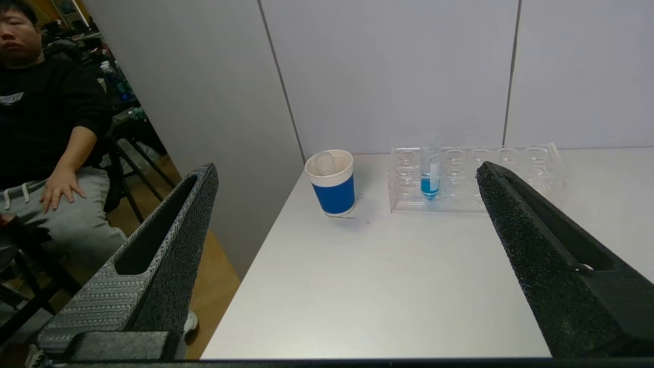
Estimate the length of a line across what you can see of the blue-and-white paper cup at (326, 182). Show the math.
Actual size: about 6.6 cm
Opposite edges: (312, 183), (353, 182)
Size in pixels = sqrt((353 - 312)^2 + (183 - 182)^2) = 41 px
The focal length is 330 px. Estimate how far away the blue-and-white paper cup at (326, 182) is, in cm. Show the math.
Distance from the camera = focal length * actual size / size in pixels = 330 * 6.6 / 41 = 53.1 cm
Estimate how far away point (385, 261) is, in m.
0.465
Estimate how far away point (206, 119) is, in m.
0.805
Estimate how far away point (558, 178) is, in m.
0.517
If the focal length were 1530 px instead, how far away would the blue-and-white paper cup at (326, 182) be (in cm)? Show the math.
Distance from the camera = focal length * actual size / size in pixels = 1530 * 6.6 / 41 = 246.3 cm
